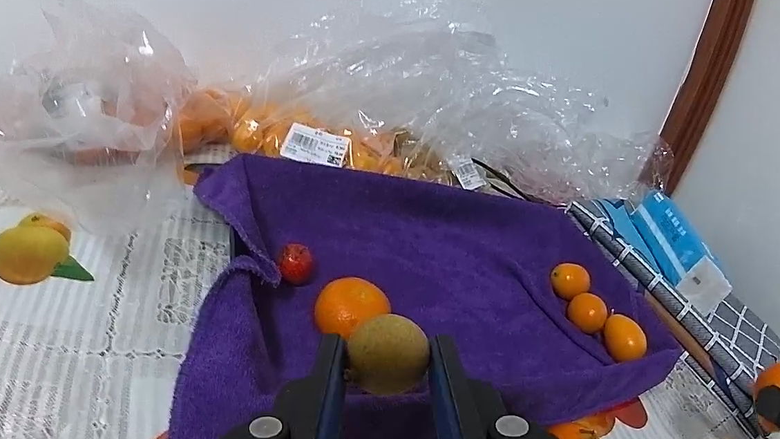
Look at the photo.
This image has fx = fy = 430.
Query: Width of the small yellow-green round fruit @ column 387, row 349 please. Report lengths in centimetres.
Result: 2.2 cm
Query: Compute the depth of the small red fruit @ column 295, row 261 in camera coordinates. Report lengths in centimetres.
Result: 24.4 cm
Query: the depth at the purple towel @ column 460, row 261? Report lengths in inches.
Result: 13.3 in
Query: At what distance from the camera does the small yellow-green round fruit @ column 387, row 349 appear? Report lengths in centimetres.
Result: 11.0 cm
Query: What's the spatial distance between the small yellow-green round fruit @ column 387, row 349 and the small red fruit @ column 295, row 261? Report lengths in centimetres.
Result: 14.6 cm
